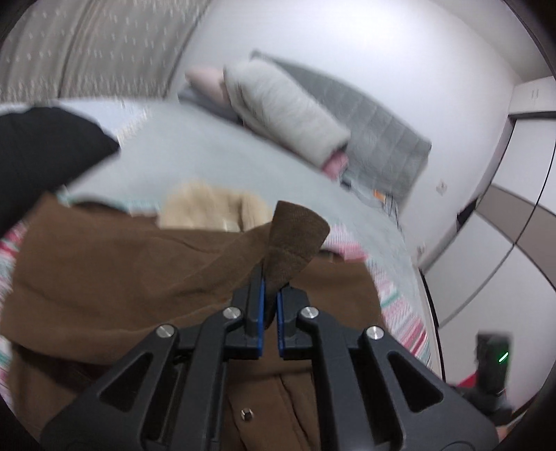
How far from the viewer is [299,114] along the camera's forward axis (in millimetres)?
1127

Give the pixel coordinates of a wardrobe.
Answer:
[514,243]

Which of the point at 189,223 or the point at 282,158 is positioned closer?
the point at 189,223

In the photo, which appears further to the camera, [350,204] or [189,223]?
[350,204]

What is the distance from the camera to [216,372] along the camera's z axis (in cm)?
5.1

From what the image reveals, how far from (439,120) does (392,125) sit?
489 millimetres

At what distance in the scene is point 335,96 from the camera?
1.38 metres

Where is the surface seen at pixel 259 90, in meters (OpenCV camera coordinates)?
(-0.064, -0.758, 1.067)

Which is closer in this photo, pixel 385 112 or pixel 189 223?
pixel 189 223

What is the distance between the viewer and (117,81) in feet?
4.15

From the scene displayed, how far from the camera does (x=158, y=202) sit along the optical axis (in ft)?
1.24

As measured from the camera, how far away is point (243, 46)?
145.9 centimetres

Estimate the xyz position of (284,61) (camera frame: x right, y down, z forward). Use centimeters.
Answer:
(11.2, -131.1, 139.2)

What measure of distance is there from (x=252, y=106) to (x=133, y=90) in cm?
146.5

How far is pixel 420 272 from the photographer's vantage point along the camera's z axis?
1612 millimetres

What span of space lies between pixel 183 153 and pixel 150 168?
0.545 feet

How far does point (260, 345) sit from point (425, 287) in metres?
2.00

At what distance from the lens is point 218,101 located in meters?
1.19

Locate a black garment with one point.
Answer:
[45, 146]
